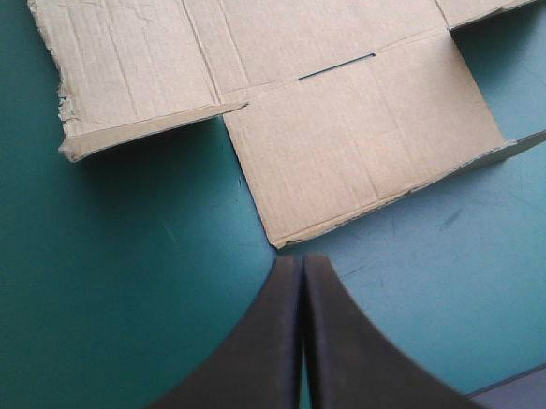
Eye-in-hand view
Question: Forward distance along the approach axis, fingertips to the box located at (356, 124) (cm)?
Answer: 20.2 centimeters from the fingertips.

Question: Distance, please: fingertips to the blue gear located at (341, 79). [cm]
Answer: I'd need a view that shows the blue gear, and this one doesn't.

